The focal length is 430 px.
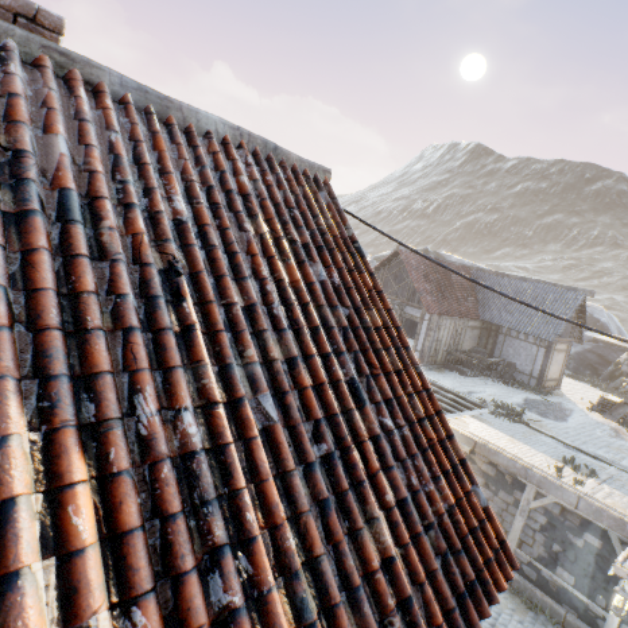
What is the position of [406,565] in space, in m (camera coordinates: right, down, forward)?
(0.58, 1.55, 2.82)

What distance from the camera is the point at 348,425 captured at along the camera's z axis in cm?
311

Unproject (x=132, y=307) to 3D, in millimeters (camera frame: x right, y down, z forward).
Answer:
(-938, -41, 2274)

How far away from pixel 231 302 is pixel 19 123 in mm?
1536

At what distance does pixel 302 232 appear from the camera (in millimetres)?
3964

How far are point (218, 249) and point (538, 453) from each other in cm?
1541

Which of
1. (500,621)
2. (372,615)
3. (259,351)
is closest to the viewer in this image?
(372,615)

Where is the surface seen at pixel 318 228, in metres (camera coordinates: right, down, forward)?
(0.05, -0.88, 4.29)

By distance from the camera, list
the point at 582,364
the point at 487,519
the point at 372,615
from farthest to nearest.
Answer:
the point at 582,364, the point at 487,519, the point at 372,615

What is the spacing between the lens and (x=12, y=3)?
9.41 feet

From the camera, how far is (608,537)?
11.9 metres

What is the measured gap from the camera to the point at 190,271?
2776 millimetres

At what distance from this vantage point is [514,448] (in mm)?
14889

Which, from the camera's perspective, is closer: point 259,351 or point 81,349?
point 81,349

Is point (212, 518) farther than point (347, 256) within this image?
No

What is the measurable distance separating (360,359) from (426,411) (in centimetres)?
90

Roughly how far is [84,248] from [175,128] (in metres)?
1.63

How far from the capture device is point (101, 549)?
1.74 meters

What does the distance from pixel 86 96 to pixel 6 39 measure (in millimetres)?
498

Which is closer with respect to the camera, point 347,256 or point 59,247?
point 59,247

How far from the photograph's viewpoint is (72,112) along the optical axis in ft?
8.89

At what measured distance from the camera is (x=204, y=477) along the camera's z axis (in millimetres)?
2104

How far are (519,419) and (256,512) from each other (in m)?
17.9
